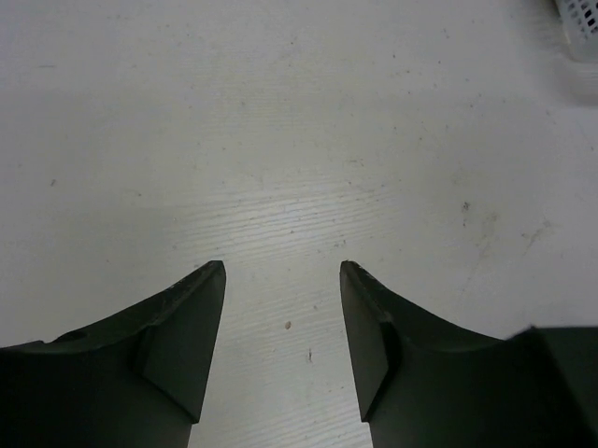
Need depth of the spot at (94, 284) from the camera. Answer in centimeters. 23.5 cm
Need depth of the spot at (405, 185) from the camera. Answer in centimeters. 32.0 cm
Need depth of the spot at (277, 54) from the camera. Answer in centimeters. 31.0 cm
